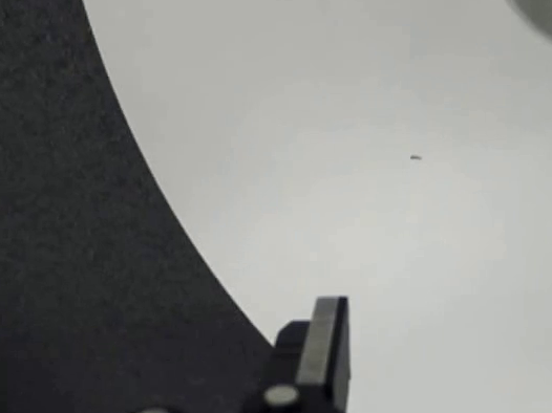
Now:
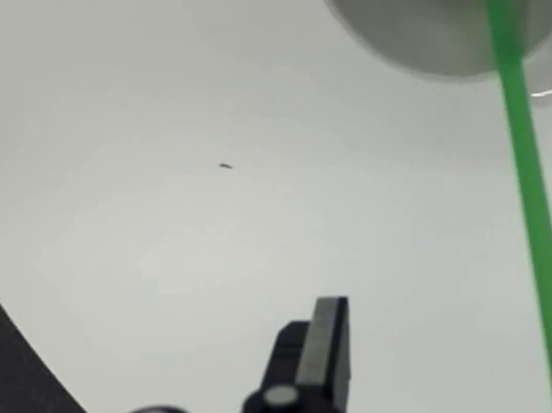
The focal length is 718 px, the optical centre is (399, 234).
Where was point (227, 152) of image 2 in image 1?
[414, 145]
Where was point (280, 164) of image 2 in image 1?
[463, 148]
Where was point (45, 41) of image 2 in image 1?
[252, 75]
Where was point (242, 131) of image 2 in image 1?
[426, 125]
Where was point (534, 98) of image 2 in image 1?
out of view
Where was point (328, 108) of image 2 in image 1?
[503, 91]
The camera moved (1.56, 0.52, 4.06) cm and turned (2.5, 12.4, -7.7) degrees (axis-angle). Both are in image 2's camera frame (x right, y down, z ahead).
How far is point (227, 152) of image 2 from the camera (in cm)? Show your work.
Match in image 1: (414, 145)
Lens distortion: small
Corrected for the turn = (414, 145) rotated by (-2.5, -12.4, 7.7) degrees = (267, 168)
Parallax in x = 267 - 227 = 40 px
Pixels from centre = 267 - 399 = -132 px
Depth = (focal length * move right - pixels from centre * move ahead) / parallax = (718 * 1.56 - (-132) * 4.06) / 40 = (1120.08 - (-535.92)) / 40 = 1656 / 40 = 41.4 cm
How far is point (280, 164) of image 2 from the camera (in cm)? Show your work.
Match in image 1: (463, 148)
Lens distortion: small
Corrected for the turn = (463, 148) rotated by (-2.5, -12.4, 7.7) degrees = (316, 178)
Parallax in x = 316 - 280 = 36 px
Pixels from centre = 316 - 399 = -83 px
Depth = (focal length * move right - pixels from centre * move ahead) / parallax = (718 * 1.56 - (-83) * 4.06) / 36 = (1120.08 - (-336.98)) / 36 = 1457.06 / 36 = 40.5 cm
